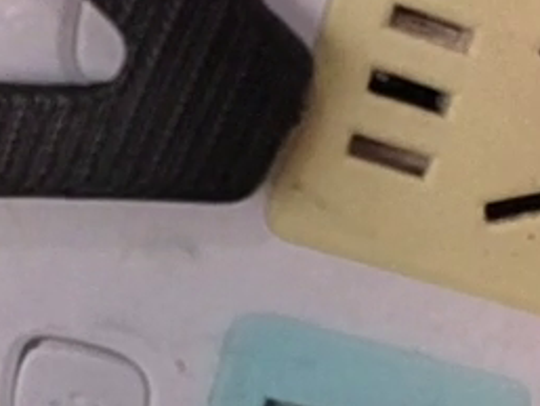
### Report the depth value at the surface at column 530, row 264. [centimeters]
Estimated at 6.7 centimeters.

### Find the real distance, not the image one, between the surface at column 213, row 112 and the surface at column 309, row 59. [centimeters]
I get 0.9 centimeters.

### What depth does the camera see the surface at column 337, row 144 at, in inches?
Depth: 2.6 inches.

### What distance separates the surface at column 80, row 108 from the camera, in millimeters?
Its depth is about 60 millimeters.

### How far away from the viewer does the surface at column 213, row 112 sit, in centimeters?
About 6.0 centimeters.

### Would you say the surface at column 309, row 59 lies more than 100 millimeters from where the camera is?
no

